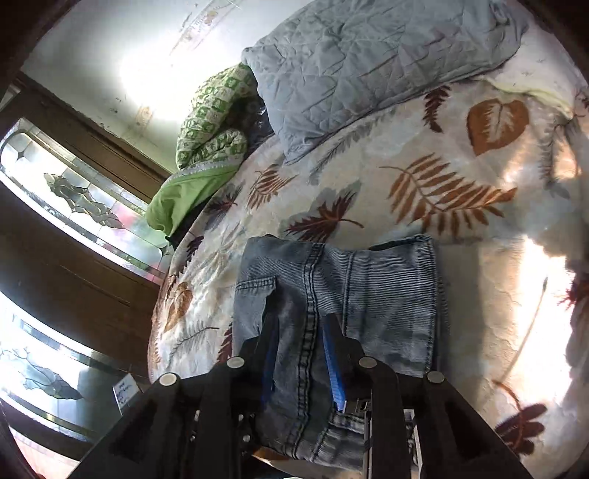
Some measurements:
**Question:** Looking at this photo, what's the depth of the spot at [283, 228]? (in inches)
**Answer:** 14.5

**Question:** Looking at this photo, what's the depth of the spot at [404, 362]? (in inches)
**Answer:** 5.3

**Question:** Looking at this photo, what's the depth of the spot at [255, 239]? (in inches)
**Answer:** 11.1

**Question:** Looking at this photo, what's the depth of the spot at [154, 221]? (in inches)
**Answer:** 25.0

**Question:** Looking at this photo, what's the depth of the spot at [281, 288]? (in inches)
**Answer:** 8.5

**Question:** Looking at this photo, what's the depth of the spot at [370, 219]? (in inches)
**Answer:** 10.4

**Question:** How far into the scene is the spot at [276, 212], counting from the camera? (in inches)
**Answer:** 16.1

